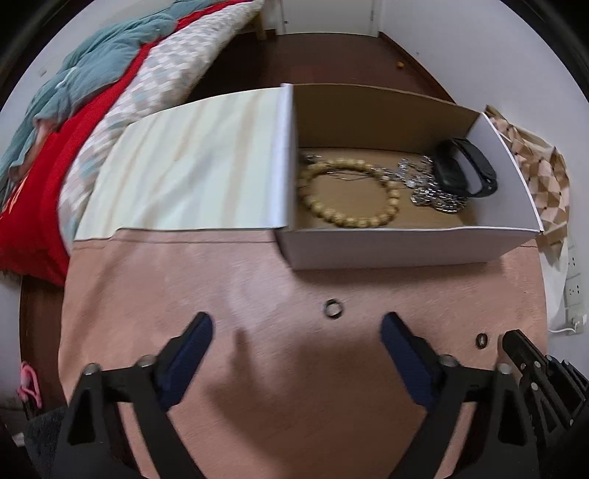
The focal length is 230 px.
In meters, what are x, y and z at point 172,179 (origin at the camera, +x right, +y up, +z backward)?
(-0.122, 0.069, -0.191)

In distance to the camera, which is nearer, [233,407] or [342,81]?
[233,407]

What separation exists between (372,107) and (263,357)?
0.204m

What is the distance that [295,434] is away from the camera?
11.9 cm

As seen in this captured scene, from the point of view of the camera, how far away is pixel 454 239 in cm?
9.9

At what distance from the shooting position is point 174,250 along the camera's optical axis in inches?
6.68

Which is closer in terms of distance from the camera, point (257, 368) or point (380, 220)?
point (257, 368)

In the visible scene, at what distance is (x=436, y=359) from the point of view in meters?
0.067

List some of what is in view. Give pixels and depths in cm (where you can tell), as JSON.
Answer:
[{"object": "white cardboard box", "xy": [405, 247], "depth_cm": 11.0}, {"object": "black band", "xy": [465, 168]}, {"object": "wooden bead bracelet", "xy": [349, 192]}, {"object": "silver chain", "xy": [427, 184]}]

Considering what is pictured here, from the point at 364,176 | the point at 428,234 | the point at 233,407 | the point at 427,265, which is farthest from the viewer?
the point at 364,176

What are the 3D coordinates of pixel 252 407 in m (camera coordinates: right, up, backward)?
(-0.030, -0.109, -0.127)

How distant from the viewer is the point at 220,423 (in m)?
0.123

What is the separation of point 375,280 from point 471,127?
174mm

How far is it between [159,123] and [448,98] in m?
1.335

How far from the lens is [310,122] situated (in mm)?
166

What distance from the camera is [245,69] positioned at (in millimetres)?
1056

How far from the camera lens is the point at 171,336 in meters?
0.146

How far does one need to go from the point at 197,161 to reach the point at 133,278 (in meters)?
0.127
